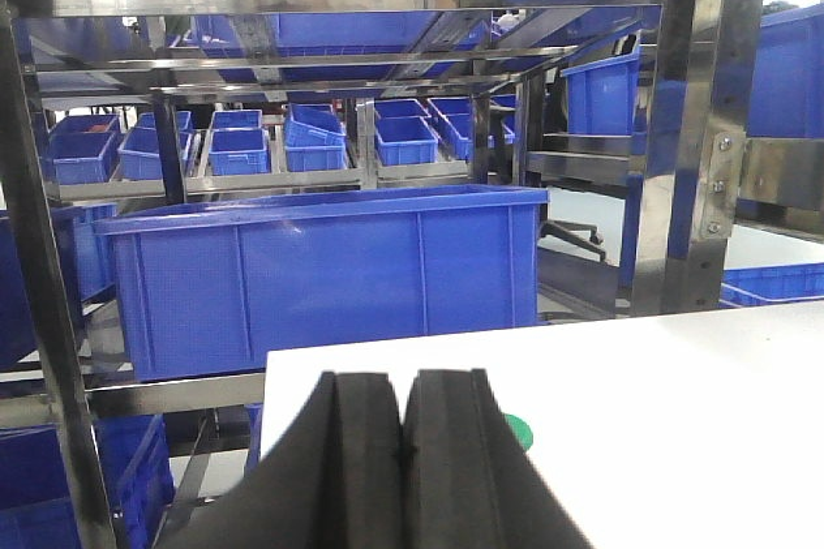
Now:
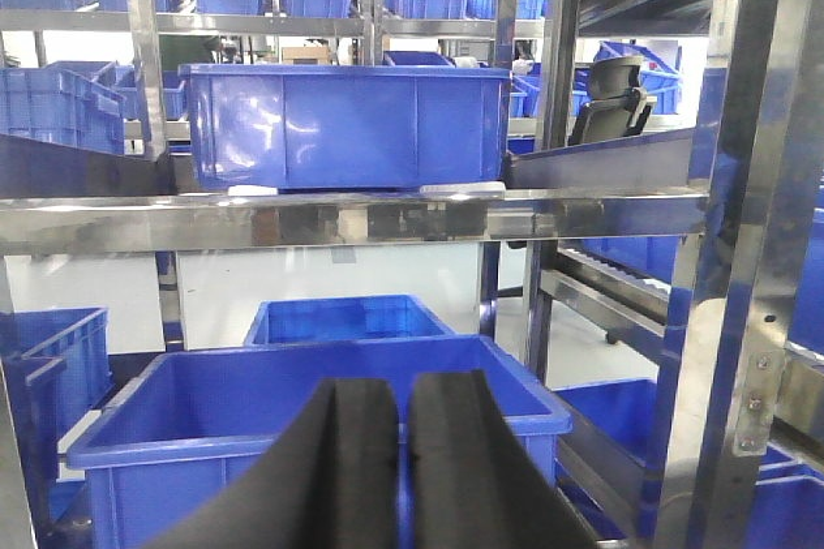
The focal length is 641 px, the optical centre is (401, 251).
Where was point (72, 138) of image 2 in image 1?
hidden
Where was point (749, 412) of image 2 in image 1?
[713, 197]
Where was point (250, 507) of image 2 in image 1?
on the gripper
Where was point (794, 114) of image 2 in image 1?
out of view
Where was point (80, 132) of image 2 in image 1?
hidden
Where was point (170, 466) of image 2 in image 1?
[187, 236]
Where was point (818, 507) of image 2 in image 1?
hidden
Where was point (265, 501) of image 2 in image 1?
on the gripper
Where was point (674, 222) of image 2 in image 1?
out of view
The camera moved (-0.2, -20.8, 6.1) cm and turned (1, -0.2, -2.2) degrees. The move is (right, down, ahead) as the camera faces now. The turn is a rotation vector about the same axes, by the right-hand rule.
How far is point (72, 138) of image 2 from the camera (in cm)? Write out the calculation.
In image 1: hidden, so can't triangulate
Depth by eye ~ 93.0 cm
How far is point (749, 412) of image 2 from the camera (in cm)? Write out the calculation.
In image 1: (713, 197)
Lens distortion: small
With the camera's turn undone = (713, 197) rotated by (-1, 0.2, 2.2) degrees = (717, 220)
Disparity in y = 220 - 412 = -192 px
Pixels from centre = 220 - 251 = -31 px
Depth = (focal length * move down - pixels from centre * move ahead) / disparity = (641 * (-20.8) - (-31) * 6.1) / (-192) = (-13332.8 - (-189.1)) / (-192) = -13143.7 / (-192) = 68.5 cm
